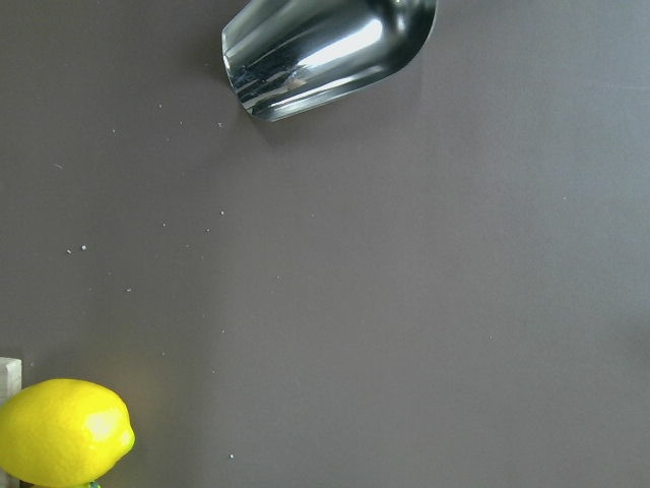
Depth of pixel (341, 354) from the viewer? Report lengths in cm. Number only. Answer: 35.0
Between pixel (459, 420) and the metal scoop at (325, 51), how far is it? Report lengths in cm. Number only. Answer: 28.4
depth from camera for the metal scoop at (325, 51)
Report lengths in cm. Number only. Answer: 31.1
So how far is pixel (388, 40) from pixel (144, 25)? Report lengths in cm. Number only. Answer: 17.2
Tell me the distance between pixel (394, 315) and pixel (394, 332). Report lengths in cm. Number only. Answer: 1.3
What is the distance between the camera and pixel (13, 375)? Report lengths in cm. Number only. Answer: 33.4
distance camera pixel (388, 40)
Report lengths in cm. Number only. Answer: 31.1
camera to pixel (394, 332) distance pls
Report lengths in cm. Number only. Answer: 35.0
